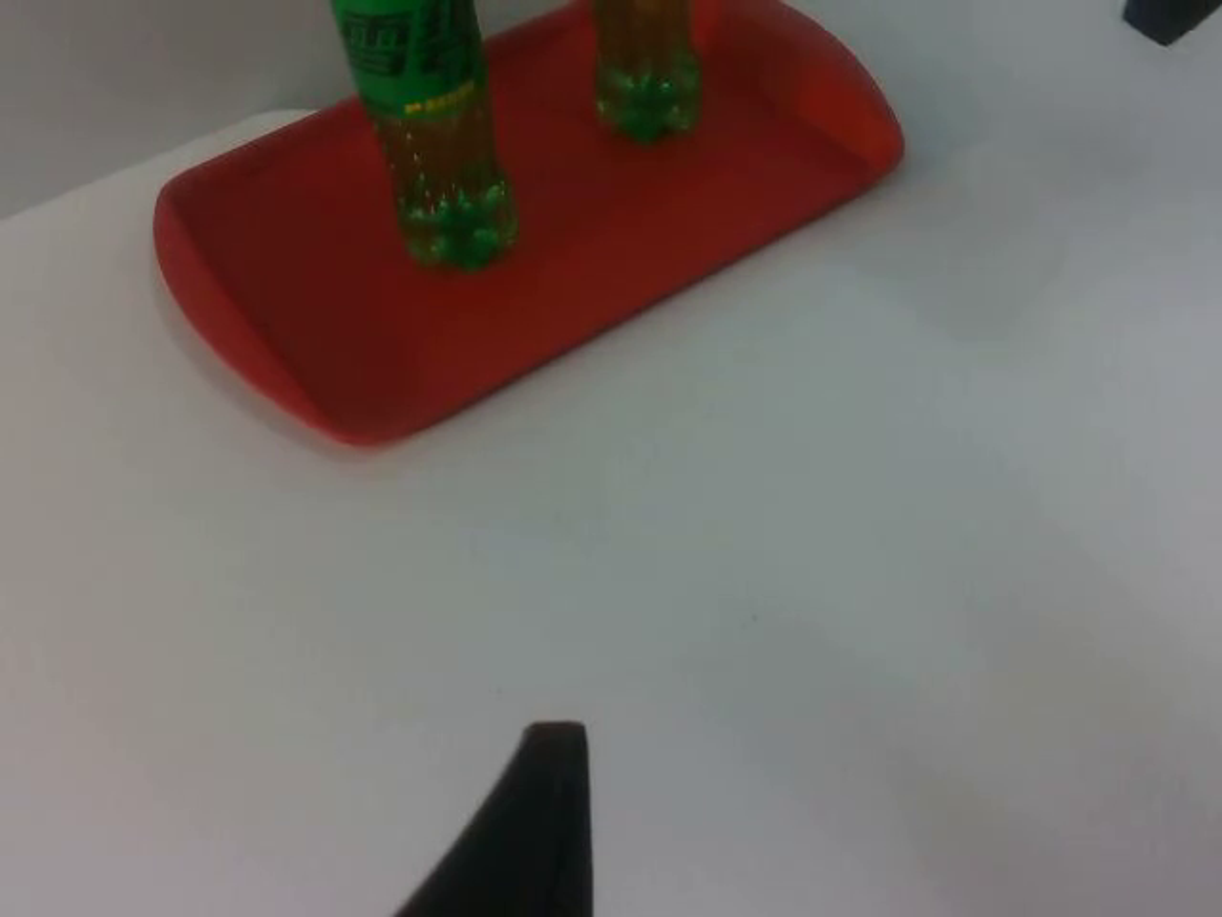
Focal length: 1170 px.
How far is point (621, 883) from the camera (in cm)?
40.0
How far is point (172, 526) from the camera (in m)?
0.52
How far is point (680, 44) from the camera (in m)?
0.64
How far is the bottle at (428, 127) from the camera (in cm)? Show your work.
Physical span ≈ 5.4 cm
Edges: (380, 140), (491, 112)
Span in pixels = √((491 - 380)² + (140 - 112)²) = 114 px
Distance from the camera = focal length × physical span / span in pixels = 1170 × 5.4 / 114 = 55.4 cm
